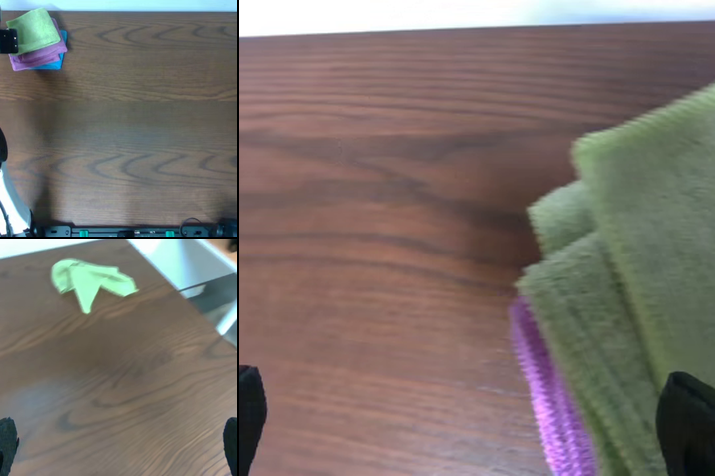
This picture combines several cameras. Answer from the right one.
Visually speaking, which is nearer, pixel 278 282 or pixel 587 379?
pixel 587 379

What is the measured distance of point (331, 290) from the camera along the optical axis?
0.241 meters

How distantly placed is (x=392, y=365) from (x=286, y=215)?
0.380 feet

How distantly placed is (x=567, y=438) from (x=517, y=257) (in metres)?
0.097

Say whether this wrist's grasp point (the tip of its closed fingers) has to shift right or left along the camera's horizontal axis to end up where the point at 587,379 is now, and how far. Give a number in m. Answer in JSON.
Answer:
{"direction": "right", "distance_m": 0.036}

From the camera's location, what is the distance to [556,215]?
0.140m

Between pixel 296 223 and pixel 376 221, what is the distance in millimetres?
52

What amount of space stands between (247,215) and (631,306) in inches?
9.42

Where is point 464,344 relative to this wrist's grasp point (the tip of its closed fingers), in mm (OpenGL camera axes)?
(-1, -21, -125)

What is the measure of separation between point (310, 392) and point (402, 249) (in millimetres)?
91

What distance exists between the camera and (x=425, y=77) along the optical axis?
0.272m

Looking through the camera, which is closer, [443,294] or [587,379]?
[587,379]

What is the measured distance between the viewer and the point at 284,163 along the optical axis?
272 millimetres

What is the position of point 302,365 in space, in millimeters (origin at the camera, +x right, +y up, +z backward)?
(-96, -70, -230)

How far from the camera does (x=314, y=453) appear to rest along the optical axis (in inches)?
8.50

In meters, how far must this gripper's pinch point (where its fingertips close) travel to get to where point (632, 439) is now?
0.055

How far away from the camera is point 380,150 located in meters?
0.262

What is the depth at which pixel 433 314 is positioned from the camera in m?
0.227

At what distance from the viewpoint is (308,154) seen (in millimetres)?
271

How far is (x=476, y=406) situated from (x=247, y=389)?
0.463ft

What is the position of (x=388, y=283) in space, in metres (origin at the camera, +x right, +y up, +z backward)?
(-0.049, -0.025, -0.236)

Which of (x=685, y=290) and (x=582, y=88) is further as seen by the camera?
(x=582, y=88)

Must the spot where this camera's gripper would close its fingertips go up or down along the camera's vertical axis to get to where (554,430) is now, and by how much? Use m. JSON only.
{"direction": "down", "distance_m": 0.038}

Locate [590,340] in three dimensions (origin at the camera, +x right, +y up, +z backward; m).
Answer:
(0.032, -0.029, -0.123)

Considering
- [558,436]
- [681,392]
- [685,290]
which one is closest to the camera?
[681,392]

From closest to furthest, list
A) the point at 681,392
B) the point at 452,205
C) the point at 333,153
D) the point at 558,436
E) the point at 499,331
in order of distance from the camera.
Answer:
the point at 681,392
the point at 558,436
the point at 499,331
the point at 452,205
the point at 333,153

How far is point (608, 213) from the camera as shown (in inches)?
4.88
